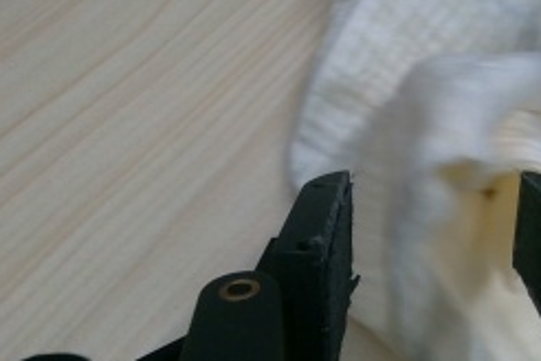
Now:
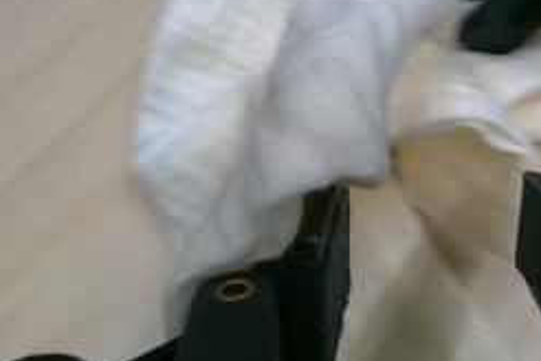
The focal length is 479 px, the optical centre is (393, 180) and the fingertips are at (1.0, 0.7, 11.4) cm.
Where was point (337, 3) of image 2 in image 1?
[452, 66]
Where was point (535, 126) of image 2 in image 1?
out of view
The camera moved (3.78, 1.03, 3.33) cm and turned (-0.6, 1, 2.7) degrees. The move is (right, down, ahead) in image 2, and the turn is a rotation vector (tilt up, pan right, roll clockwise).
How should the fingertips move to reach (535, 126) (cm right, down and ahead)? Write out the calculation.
Match in image 1: out of view, so can't triangulate
Depth by eye ≈ 15.3 cm
Right of the camera = (x - centre x) × depth / focal length = (535 - 393) × 15.3 / 479 = 4.5 cm
Down from the camera = (y - centre y) × depth / focal length = (126 - 180) × 15.3 / 479 = -1.7 cm
Offset = (right, down, depth) - fingertips = (4.5, -1.7, 15.3) - (1.0, 0.7, 11.4) = (3.5, -2.4, 3.9) cm
If I closed now, would that point be between the fingertips? no
